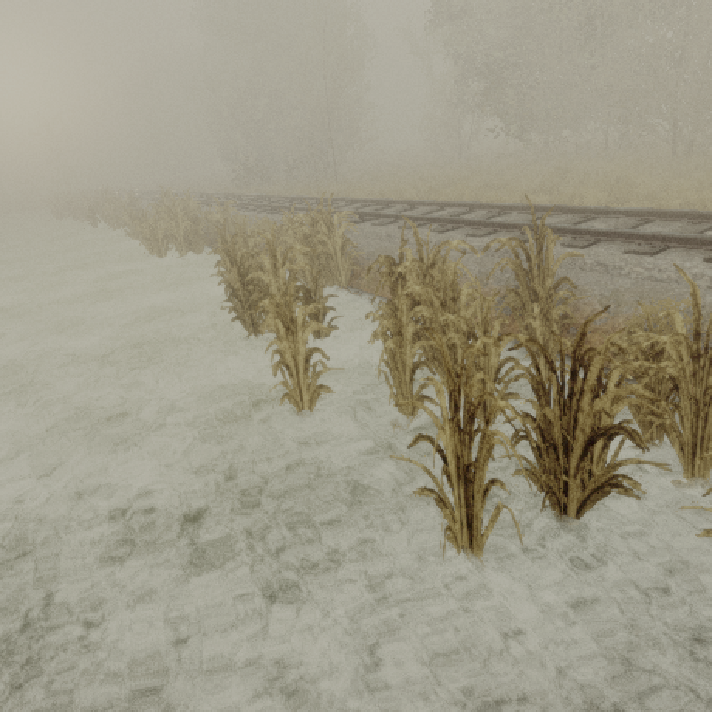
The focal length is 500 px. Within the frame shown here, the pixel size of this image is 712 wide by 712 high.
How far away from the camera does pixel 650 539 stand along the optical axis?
4047mm

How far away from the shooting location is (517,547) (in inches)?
161

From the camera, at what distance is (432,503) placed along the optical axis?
4.60 m

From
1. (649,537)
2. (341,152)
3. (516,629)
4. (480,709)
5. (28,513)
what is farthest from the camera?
(341,152)

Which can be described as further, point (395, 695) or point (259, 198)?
point (259, 198)

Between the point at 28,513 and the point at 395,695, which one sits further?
the point at 28,513

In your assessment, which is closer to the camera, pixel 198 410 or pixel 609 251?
pixel 198 410

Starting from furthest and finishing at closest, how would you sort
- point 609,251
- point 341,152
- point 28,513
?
point 341,152 > point 609,251 > point 28,513

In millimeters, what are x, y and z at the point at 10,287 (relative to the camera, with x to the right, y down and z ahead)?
(-11637, -2305, 15352)

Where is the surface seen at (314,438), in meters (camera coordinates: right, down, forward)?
(-0.49, 0.92, 5.69)

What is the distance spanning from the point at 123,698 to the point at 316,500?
6.78ft

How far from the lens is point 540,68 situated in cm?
2045

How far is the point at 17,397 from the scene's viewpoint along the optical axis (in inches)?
293

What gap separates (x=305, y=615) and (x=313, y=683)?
0.47 m

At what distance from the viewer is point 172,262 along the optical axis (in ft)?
51.5

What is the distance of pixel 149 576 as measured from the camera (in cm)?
408

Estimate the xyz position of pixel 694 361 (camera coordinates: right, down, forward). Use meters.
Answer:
(2.45, 0.01, 3.94)

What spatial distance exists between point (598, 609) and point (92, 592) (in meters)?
3.72

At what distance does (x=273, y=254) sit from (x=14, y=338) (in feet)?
22.8

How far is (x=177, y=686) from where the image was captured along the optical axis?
3280 millimetres

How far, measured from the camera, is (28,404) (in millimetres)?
7157

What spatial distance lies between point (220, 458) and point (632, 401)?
3.95m
